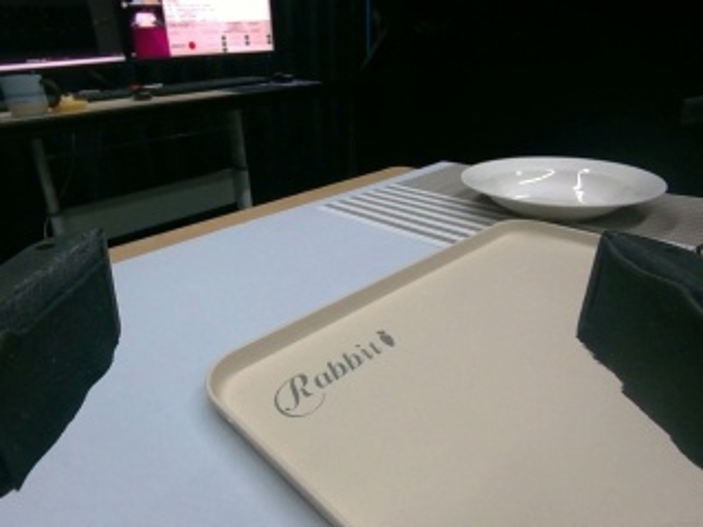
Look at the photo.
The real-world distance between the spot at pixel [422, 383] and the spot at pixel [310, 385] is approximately 6.7 cm.
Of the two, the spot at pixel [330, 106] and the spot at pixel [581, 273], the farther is the spot at pixel [330, 106].
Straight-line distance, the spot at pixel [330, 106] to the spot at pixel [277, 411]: 218.3 cm.
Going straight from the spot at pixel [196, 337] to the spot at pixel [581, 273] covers 32.0 cm.
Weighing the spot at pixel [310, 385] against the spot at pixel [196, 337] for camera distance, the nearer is the spot at pixel [310, 385].
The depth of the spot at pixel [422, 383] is 28.8 cm.
